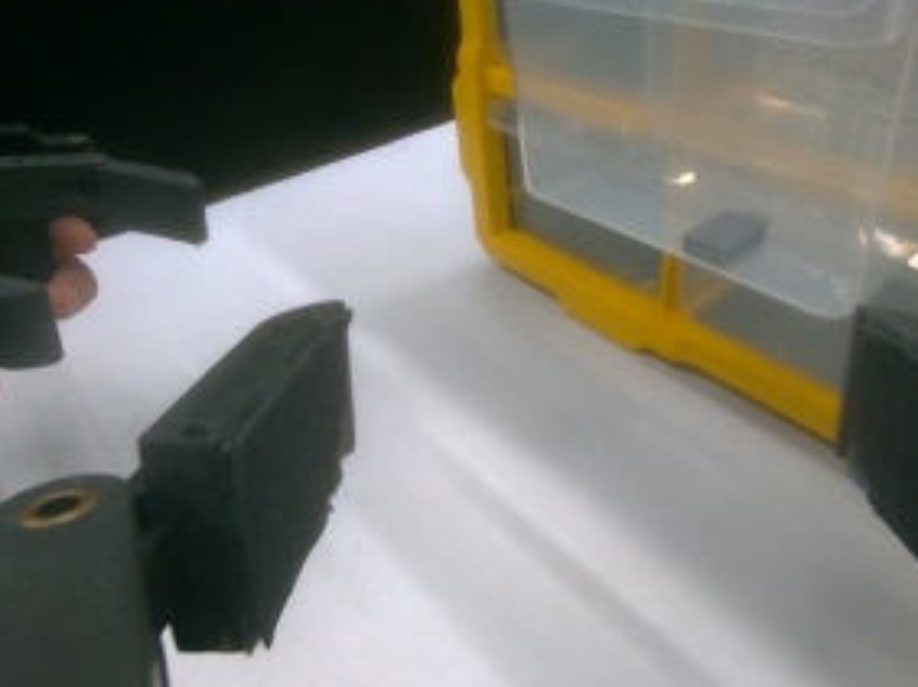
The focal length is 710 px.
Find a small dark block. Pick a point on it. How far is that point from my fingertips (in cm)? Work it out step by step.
Where the fingertips would meet: pixel (585, 337), depth ≈ 11.2 cm
Small dark block: pixel (727, 236), depth ≈ 18.6 cm
Ahead = object depth - fingertip depth = 18.6 - 11.2 = 7.4 cm
Right of the fingertips ≈ 4.3 cm
Down from the fingertips ≈ -2.2 cm
Straight-line distance = √(ahead² + right² + down²) = √(7.4² + 4.3² + (-2.2)²) = 8.8 cm
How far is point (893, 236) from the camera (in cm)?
16.7
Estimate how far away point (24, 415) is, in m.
0.338
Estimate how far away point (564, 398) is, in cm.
32.7
